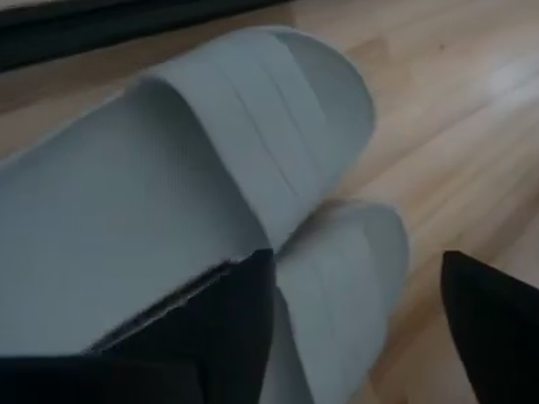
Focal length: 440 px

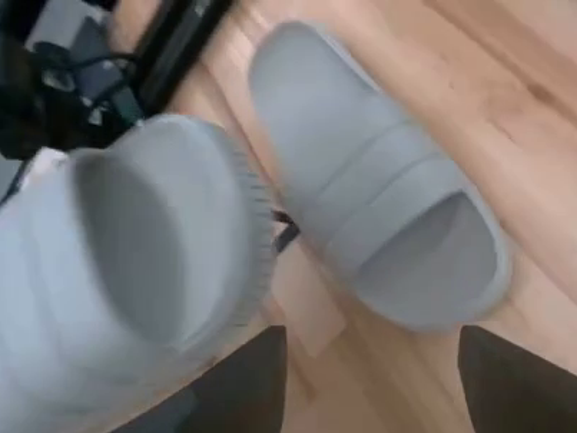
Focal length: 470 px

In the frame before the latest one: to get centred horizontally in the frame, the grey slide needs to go right.
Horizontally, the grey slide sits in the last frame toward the right.
